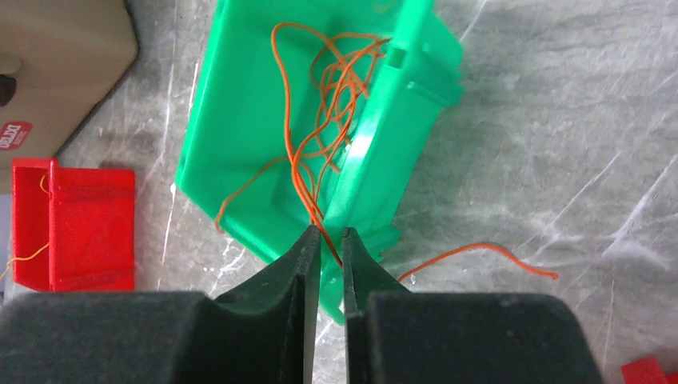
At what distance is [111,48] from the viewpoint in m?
0.347

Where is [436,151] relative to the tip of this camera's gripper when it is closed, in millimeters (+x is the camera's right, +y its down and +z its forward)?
(59, -41, 54)

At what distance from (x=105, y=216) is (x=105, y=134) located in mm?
126

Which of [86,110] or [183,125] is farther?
[86,110]

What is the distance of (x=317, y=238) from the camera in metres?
0.126

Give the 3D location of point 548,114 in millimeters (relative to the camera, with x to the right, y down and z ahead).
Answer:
(102, -38, 172)

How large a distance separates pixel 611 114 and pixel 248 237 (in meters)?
0.207

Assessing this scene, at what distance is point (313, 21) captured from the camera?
0.219 m

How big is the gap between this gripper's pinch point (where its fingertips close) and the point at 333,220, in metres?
0.008

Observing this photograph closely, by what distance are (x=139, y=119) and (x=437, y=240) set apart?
35.4 cm

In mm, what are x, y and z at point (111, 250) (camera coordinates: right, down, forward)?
(-254, 65, 373)

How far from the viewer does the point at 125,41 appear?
0.357m

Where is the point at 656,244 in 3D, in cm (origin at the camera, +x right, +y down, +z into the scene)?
(13.7, 2.4, 15.1)

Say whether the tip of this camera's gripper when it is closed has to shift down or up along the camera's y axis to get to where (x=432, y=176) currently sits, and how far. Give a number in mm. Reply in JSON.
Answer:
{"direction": "up", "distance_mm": 27}

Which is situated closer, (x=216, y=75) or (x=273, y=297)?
(x=273, y=297)

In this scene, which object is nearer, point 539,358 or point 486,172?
point 539,358

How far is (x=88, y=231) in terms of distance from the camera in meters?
0.351

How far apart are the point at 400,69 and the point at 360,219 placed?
0.074 meters

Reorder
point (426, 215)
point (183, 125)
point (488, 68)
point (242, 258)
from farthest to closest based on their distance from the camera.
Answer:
1. point (183, 125)
2. point (242, 258)
3. point (426, 215)
4. point (488, 68)

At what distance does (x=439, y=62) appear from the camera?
16.2cm

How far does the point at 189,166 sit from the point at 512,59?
193 millimetres

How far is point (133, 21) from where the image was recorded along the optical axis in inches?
15.24

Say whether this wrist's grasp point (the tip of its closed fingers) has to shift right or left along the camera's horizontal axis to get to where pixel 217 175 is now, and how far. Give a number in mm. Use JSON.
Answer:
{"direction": "left", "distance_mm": 79}

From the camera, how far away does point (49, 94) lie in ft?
1.221

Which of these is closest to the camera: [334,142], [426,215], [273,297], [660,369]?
[273,297]

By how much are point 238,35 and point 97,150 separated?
1.175ft

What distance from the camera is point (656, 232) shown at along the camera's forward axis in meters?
0.151
